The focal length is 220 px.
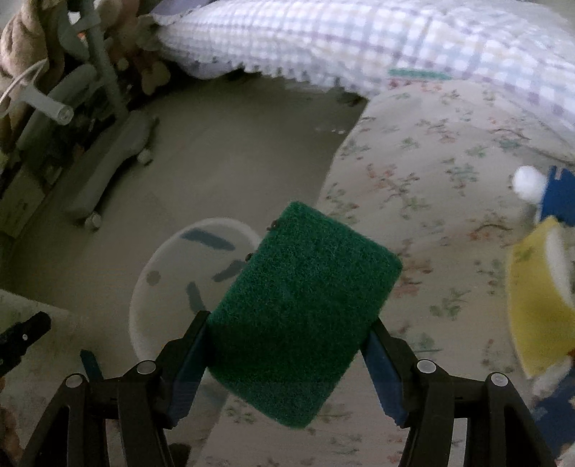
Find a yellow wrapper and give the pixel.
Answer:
[535,302]

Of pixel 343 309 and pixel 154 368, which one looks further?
pixel 343 309

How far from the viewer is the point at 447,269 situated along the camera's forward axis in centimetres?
15.4

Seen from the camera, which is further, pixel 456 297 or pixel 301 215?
pixel 456 297

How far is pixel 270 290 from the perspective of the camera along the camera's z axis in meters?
0.093

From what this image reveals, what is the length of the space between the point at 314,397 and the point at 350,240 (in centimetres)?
6.8

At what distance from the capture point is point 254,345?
0.089 m

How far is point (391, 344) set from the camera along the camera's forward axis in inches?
3.00

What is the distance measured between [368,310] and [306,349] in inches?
1.14

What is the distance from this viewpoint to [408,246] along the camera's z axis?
0.563ft

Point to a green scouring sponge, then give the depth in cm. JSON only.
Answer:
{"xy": [302, 309], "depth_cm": 9.1}

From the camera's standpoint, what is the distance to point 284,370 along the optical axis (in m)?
0.086

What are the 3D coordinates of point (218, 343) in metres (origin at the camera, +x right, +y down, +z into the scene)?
(-0.028, 0.044, 0.090)

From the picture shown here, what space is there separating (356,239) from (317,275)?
0.86 inches

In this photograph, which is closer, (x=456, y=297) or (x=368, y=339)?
(x=368, y=339)

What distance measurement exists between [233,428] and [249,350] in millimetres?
161

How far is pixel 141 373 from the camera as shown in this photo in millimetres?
57

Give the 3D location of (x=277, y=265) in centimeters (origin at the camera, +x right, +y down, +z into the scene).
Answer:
(-0.3, 1.1, 9.5)

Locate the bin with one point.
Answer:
(172, 284)

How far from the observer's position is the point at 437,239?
0.166 metres

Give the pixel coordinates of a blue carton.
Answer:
(560,198)
